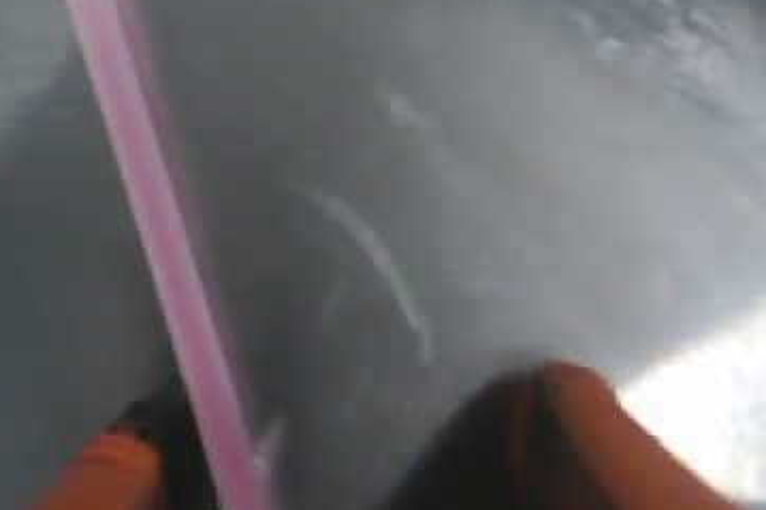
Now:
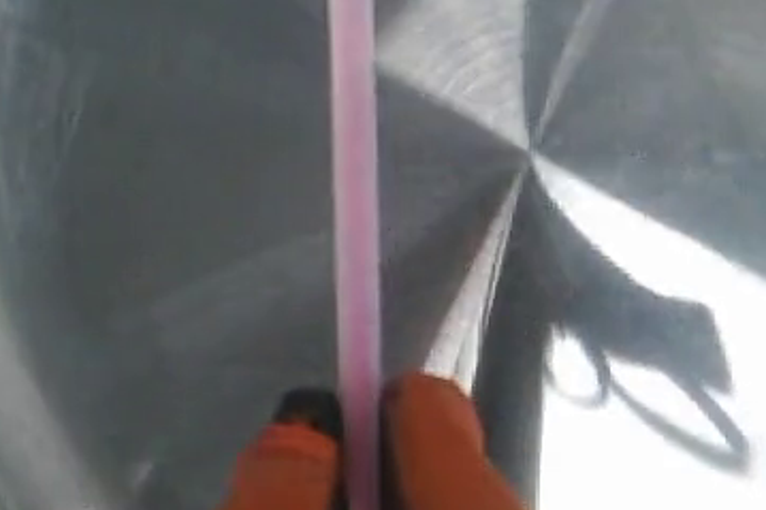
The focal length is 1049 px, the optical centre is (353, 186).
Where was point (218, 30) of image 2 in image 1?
out of view
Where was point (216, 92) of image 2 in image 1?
out of view
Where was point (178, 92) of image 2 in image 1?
out of view
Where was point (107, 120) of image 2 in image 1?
out of view
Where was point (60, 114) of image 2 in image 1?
out of view
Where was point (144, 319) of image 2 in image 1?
out of view
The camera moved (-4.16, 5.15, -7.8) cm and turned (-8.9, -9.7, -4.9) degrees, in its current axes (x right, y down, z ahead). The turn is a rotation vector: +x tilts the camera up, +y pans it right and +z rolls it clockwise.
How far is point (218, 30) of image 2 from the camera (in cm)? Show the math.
Match in image 1: out of view, so can't triangulate
Depth by eye: about 22.4 cm
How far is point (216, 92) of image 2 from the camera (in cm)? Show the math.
Match in image 1: out of view, so can't triangulate
Depth by eye: about 22.4 cm
